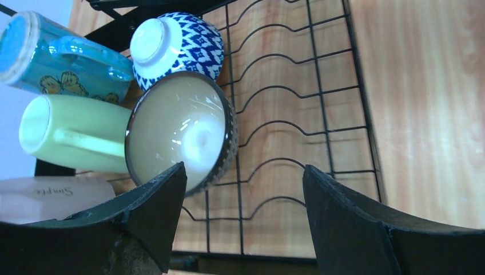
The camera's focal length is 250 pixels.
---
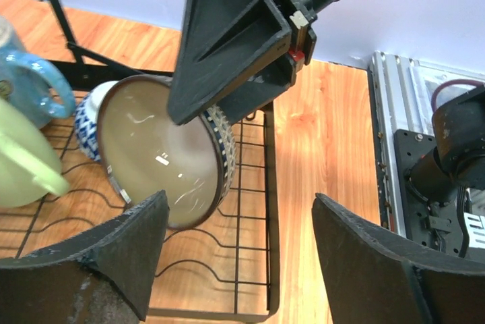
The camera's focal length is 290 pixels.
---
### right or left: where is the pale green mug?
left

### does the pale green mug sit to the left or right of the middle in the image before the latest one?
left

